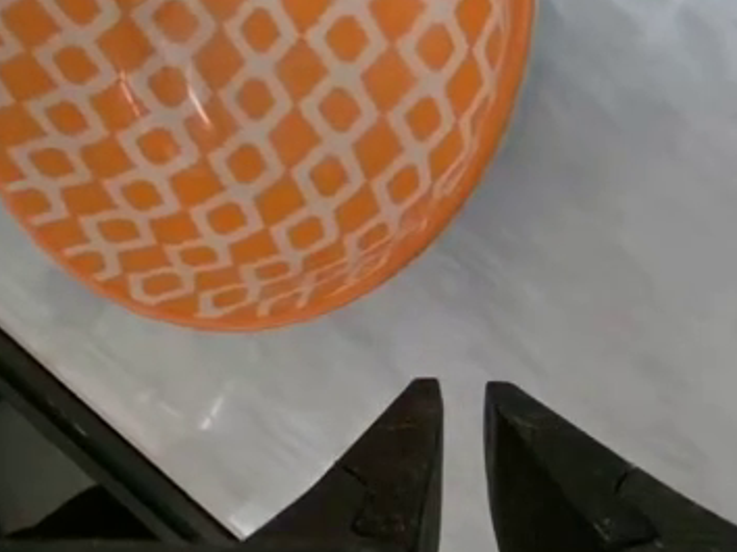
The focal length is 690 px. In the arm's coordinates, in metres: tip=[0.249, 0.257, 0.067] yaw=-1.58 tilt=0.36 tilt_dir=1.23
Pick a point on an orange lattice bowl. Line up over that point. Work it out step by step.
Orange lattice bowl: at (238, 103)
Spot straight below the gripper: (549, 307)
Offset right in the image ≈ -0.078 m
Offset up in the image ≈ 0.050 m
Image right, in the arm's axes = (cos(yaw), sin(yaw)) = (cos(-1.58), sin(-1.58)) = (-0.009, -1.000)
Image up, in the arm's axes = (-sin(yaw), cos(yaw)) = (1.000, -0.009)
Move = offset right × image right + offset up × image up = -0.078 × (-0.009, -1.000) + 0.050 × (1.000, -0.009) = (0.051, 0.078) m
New position = tip + move = (0.249, 0.257) + (0.051, 0.078) = (0.300, 0.335) m
Distance to move = √(0.051² + 0.078²) = 0.093 m
Lined up to begin with (within 0.02 m)? 0.093 ≥ 0.02, so no
